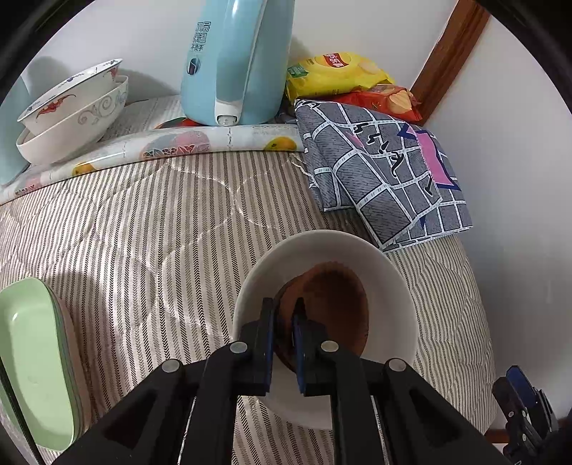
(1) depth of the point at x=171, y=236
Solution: 6.9in.
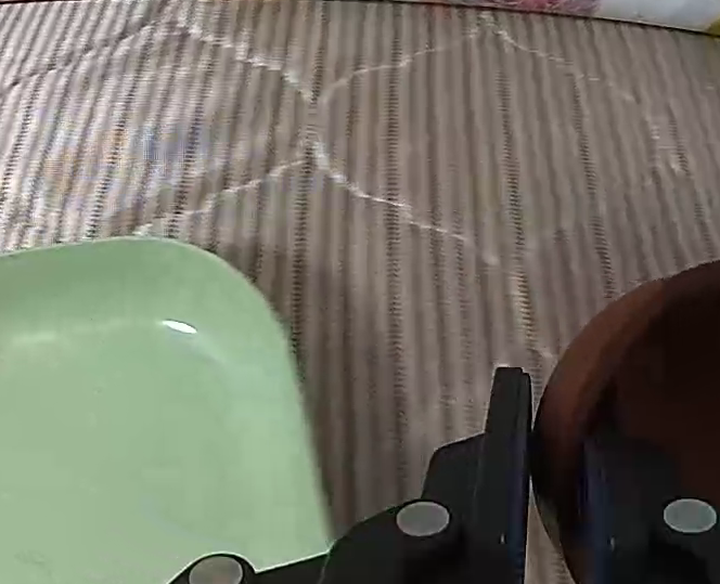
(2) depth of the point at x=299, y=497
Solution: 6.3in.
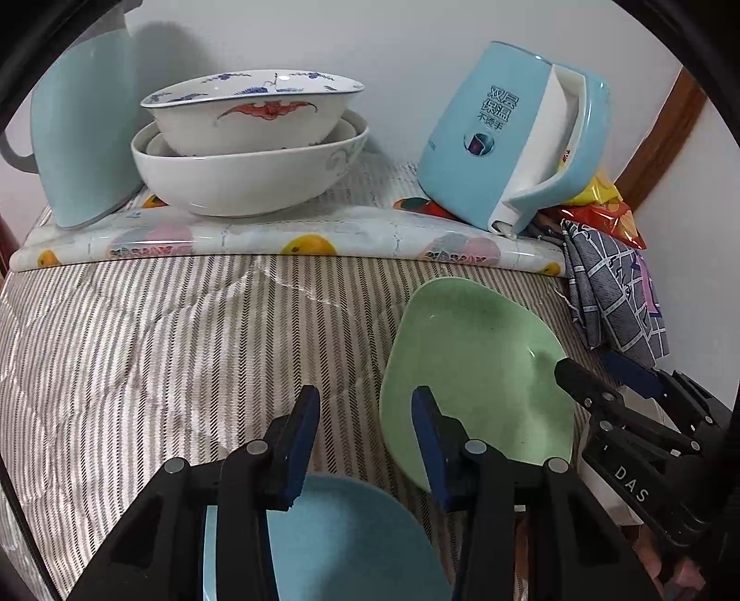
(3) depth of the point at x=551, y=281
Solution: 10.8in.
